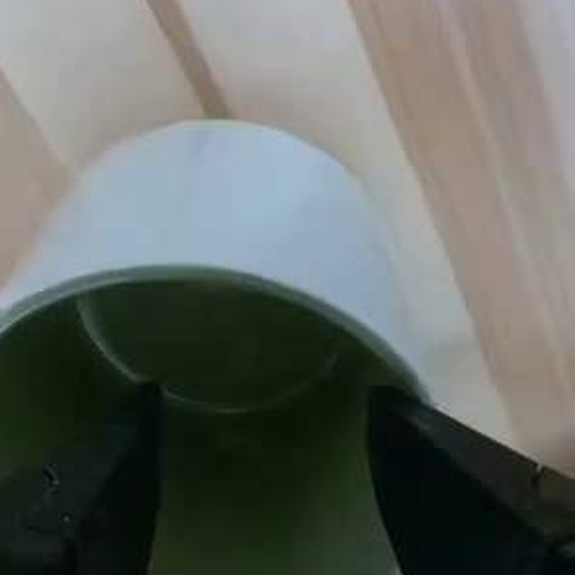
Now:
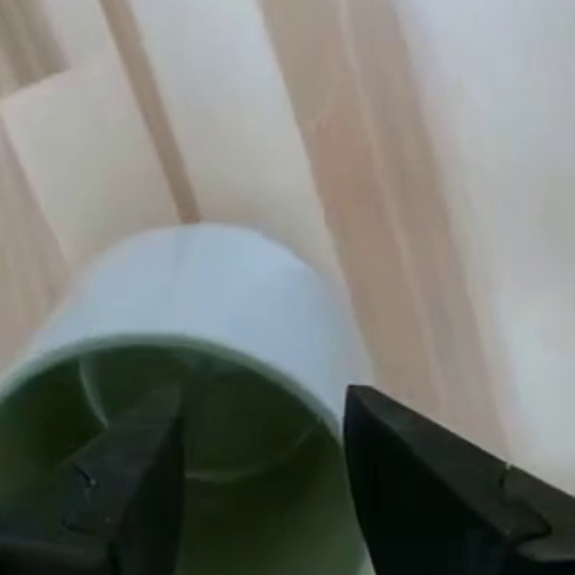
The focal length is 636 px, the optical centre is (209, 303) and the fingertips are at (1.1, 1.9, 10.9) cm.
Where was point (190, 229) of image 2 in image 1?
[199, 126]
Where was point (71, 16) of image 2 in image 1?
out of view
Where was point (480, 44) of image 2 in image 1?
out of view
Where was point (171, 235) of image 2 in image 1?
[175, 136]
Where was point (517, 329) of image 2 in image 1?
out of view
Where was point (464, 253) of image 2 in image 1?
[548, 94]
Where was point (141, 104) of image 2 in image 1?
out of view
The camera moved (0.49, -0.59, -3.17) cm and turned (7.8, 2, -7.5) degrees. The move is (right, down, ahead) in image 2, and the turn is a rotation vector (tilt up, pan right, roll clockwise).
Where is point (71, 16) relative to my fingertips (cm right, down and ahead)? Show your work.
Same point in image 1: out of view, so can't triangulate
Depth ≈ 19.0 cm
Right of the camera = (x - centre x) · depth / focal length = (71 - 209) · 19.0 / 636 = -4.1 cm
Down from the camera = (y - centre y) · depth / focal length = (16 - 303) · 19.0 / 636 = -8.6 cm
Offset = (right, down, depth) - fingertips = (-4.1, -8.6, 19.0) - (1.1, 1.9, 10.9) = (-5.2, -10.5, 8.1) cm
Between the fingers? no
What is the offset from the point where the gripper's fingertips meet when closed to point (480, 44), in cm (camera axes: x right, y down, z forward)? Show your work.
Same point in image 1: out of view, so can't triangulate
Depth ≈ 17.8 cm
Right of the camera ≈ 7.7 cm
Down from the camera ≈ -7.4 cm
Offset = (right, down, depth) - fingertips = (7.7, -7.4, 17.8) - (1.1, 1.9, 10.9) = (6.6, -9.3, 6.9) cm
Between the fingers? no
